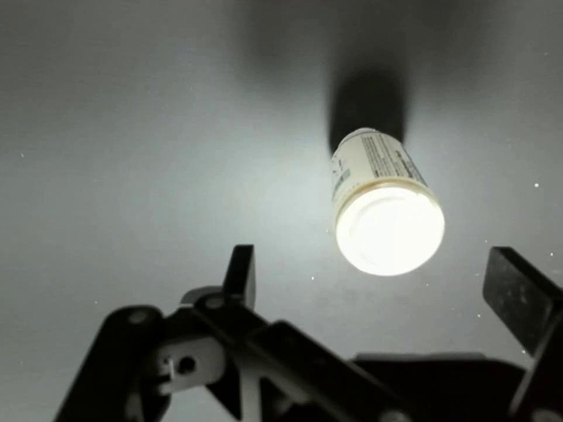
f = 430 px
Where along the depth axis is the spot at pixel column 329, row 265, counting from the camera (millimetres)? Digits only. 331
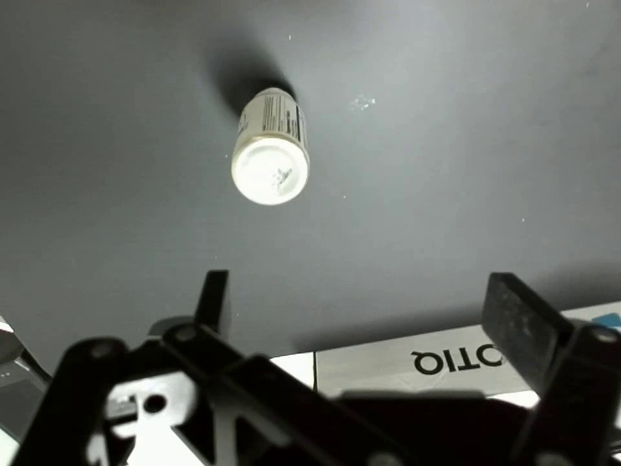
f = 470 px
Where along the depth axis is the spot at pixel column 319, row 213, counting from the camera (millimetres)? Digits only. 445
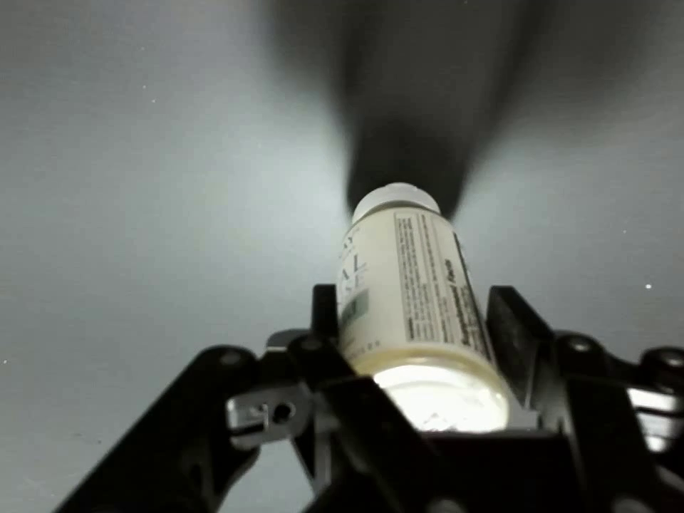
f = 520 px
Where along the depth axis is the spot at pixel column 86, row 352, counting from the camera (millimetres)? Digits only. 293
